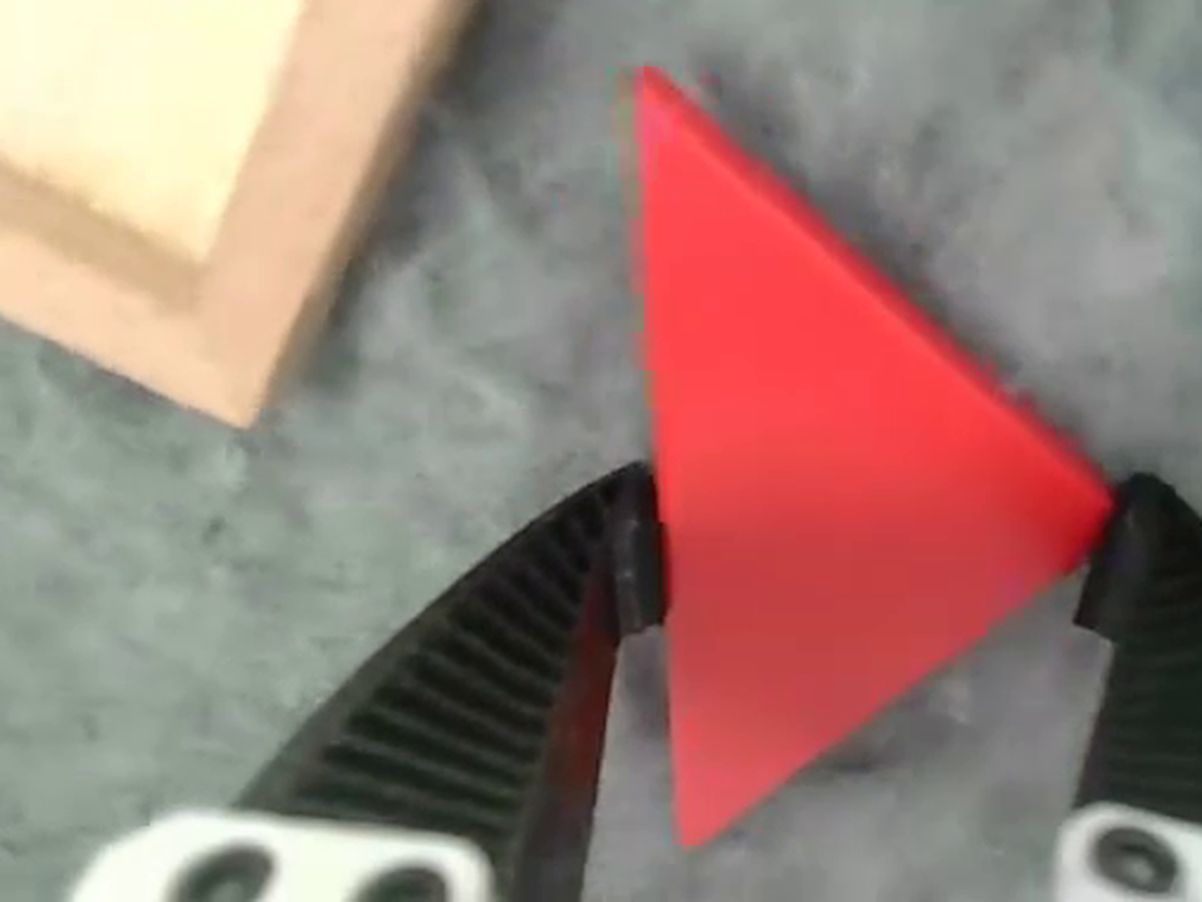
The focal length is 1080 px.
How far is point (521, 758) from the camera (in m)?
0.086
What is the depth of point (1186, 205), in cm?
10.8
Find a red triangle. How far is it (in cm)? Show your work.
Pixel: (861, 509)
Edges: (654, 458), (1048, 431)
Size in the image = √((1048 - 654)² + (458 - 431)²) = 395 px
Real size ≈ 4.1 cm
Distance = focal length × real size / size in the image = 1080 × 4.1 / 395 = 11.2 cm
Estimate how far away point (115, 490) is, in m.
0.128
